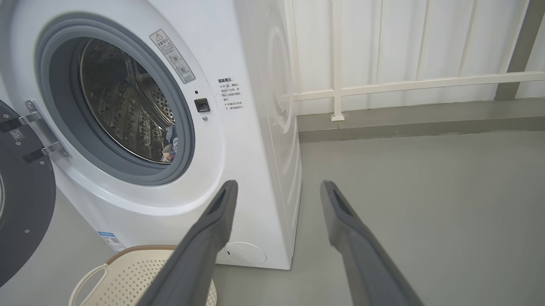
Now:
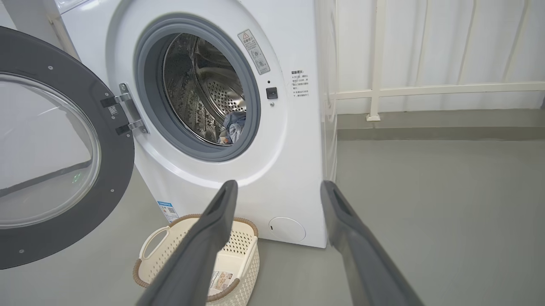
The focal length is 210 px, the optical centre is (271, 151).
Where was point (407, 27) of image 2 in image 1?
[364, 24]
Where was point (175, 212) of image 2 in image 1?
[120, 242]
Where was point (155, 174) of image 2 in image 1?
[88, 202]
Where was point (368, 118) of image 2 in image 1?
[332, 118]
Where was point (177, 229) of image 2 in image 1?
[118, 265]
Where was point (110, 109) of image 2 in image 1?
[12, 133]
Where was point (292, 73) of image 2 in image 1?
[219, 81]
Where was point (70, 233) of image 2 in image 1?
out of view
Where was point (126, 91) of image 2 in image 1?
[34, 109]
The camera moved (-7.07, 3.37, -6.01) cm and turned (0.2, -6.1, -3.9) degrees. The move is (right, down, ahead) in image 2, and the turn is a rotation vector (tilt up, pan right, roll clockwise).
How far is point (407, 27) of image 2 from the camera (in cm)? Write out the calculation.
Match in image 1: (364, 24)
Lens distortion: small
With the camera's turn undone = (364, 24) rotated by (-0.2, 6.1, 3.9) degrees = (401, 25)
Parallax in x = 401 - 407 = -6 px, too small to triangulate
Estimated depth ≈ 93.8 cm
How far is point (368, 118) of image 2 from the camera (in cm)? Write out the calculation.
Match in image 1: (332, 118)
Lens distortion: small
With the camera's turn undone = (332, 118) rotated by (-0.2, 6.1, 3.9) degrees = (359, 123)
Parallax in x = 359 - 368 = -9 px, too small to triangulate
Estimated depth ≈ 114.2 cm
